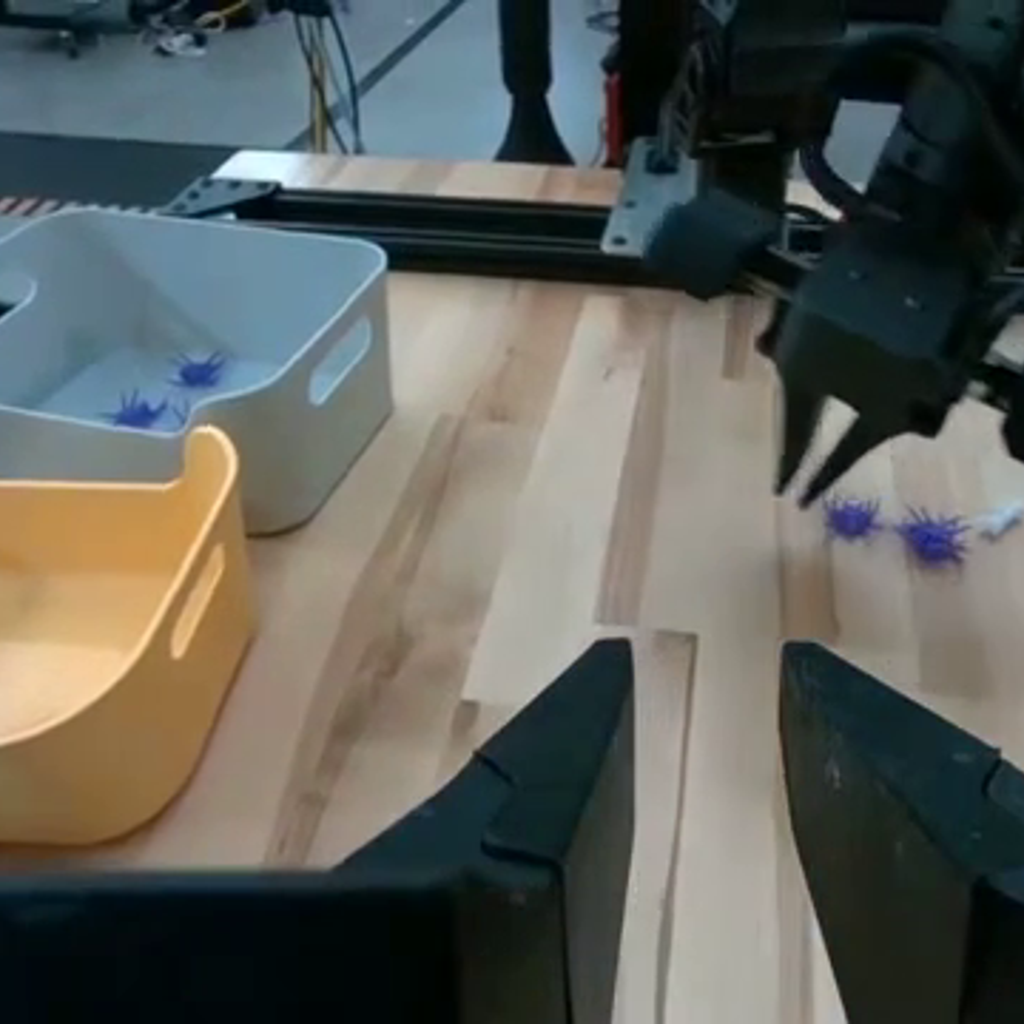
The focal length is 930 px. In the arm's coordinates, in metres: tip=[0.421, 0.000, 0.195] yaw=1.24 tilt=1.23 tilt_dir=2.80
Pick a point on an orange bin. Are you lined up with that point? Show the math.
Orange bin: at (58, 593)
Where the gripper would land if lowered vertically: below the image
Error right in the image ≈ -0.243 m
Error up in the image ≈ 0.202 m
Image right, in the arm's axes = (cos(yaw), sin(yaw)) = (cos(1.24), sin(1.24)) = (0.325, 0.946)
Image up, in the arm's axes = (-sin(yaw), cos(yaw)) = (-0.946, 0.325)
Move = error right * image right + error up * image up = -0.243 * (0.325, 0.946) + 0.202 * (-0.946, 0.325) = (-0.270, -0.164) m
Goal = tip + move = (0.421, 0.000) + (-0.270, -0.164) = (0.151, -0.164) m
Length of the move = sqrt((-0.270)^2 + (-0.164)^2) = 0.316 m
Lined up (within 0.02 m)? 0.316 >= 0.02, so no
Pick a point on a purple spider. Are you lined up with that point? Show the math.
Purple spider: at (931, 536)
Where the gripper would land if lowered vertically: below the image
Error right in the image ≈ 0.130 m
Error up in the image ≈ 0.240 m
Image right, in the arm's axes = (cos(yaw), sin(yaw)) = (cos(1.24), sin(1.24)) = (0.325, 0.946)
Image up, in the arm's axes = (-sin(yaw), cos(yaw)) = (-0.946, 0.325)
Move = error right * image right + error up * image up = 0.130 * (0.325, 0.946) + 0.240 * (-0.946, 0.325) = (-0.185, 0.201) m
Goal = tip + move = (0.421, 0.000) + (-0.185, 0.201) = (0.236, 0.201) m
Length of the move = sqrt((-0.185)^2 + 0.201^2) = 0.273 m
Lined up (within 0.02 m)? 0.273 >= 0.02, so no
